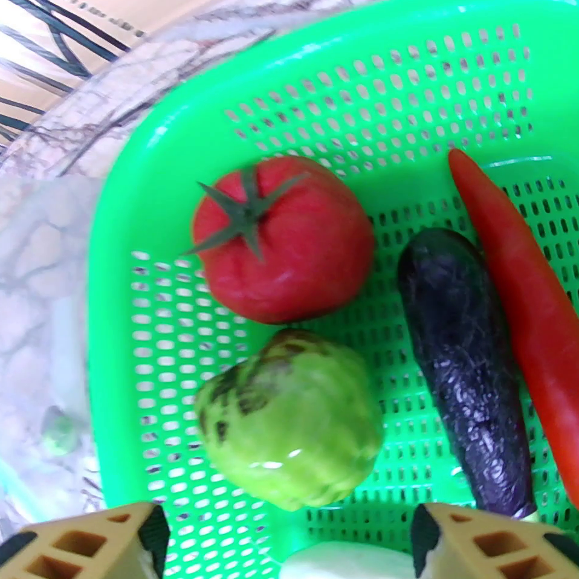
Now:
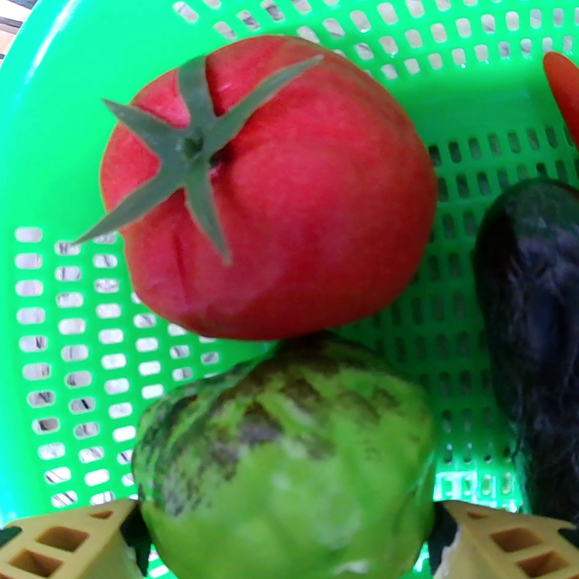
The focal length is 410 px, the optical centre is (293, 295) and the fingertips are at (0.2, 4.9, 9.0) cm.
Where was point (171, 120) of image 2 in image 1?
[236, 198]
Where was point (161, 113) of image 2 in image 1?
[230, 194]
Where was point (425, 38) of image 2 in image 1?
[374, 150]
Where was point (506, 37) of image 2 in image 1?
[423, 144]
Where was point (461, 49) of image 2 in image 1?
[396, 153]
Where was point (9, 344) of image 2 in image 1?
[126, 318]
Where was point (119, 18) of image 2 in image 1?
[198, 137]
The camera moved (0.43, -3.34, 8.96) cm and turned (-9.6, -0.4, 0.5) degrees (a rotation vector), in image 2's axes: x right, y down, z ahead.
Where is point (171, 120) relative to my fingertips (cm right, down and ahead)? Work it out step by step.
In image 1: (236, 198)
Lens distortion: too large to triangulate
Depth by eye ≈ 7.9 cm
Right of the camera ≈ -2.6 cm
Down from the camera ≈ -3.8 cm
Offset = (right, down, depth) - fingertips = (-2.6, -3.8, 7.9) - (0.2, 4.9, 9.0) = (-2.8, -8.7, -1.1) cm
Between the fingers? no
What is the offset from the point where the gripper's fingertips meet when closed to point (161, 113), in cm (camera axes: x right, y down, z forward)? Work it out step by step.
In image 1: (230, 194)
Lens distortion: too large to triangulate
Depth by eye ≈ 8.0 cm
Right of the camera ≈ -2.9 cm
Down from the camera ≈ -4.0 cm
Offset = (right, down, depth) - fingertips = (-2.9, -4.0, 8.0) - (0.2, 4.9, 9.0) = (-3.1, -8.9, -1.0) cm
Between the fingers? no
